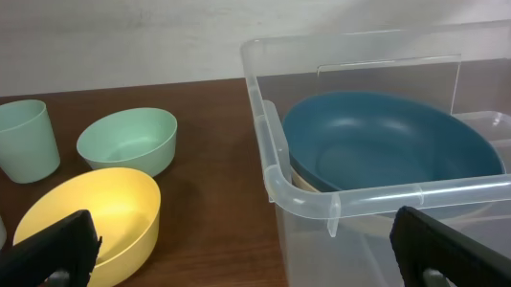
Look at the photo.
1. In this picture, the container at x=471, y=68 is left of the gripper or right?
right
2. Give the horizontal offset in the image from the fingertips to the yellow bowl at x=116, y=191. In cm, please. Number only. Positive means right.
-13.5
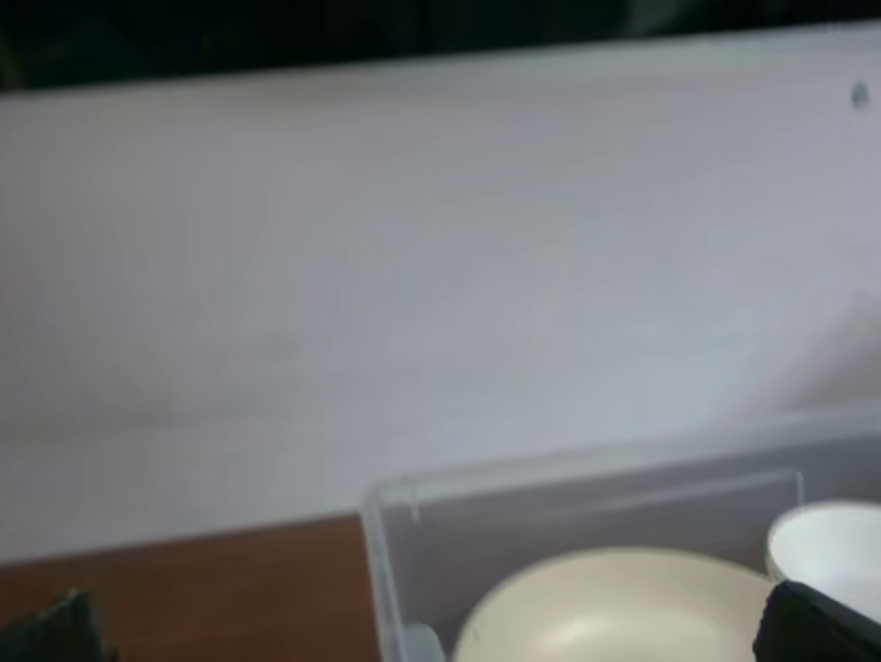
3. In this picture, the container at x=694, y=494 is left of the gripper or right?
right
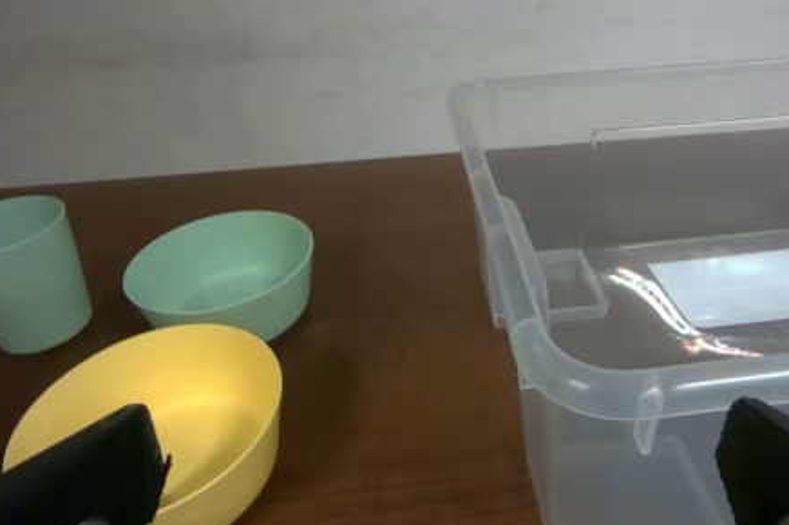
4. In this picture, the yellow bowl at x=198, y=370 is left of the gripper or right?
left
